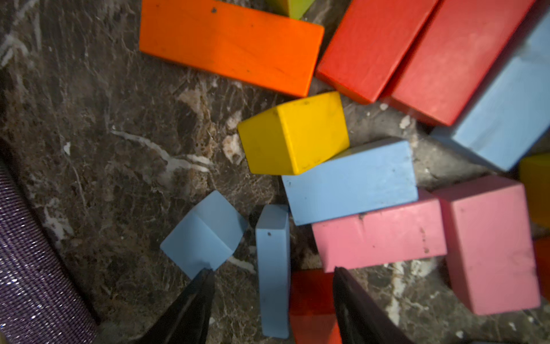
**If you number the objects in this photo along a horizontal line so that the pink block at <392, 234> gets a larger number than the yellow cube at <291, 138>, do you start counting from the left or right?**
left

**If the photo were rotated 90 degrees counterclockwise, would the yellow cube at <291, 138> appear below or above the pink block at <392, 234>?**
below

